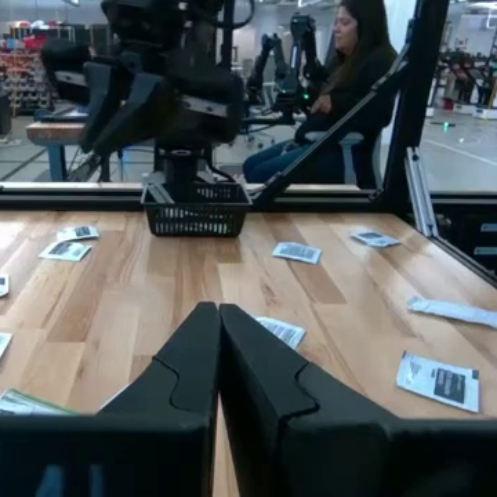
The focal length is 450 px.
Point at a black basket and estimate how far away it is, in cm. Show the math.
Location: (209, 211)
Opposite edges: (145, 210), (247, 210)
Size in the image = 247 - 145 = 102 px
Physical size ≈ 14.4 cm
Distance = focal length × physical size / size in the image = 450 × 14.4 / 102 = 63.5 cm
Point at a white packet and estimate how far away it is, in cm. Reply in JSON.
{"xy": [447, 309], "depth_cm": 47.2}
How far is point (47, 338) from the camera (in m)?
0.413
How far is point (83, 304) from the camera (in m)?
0.469
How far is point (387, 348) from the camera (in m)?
0.404
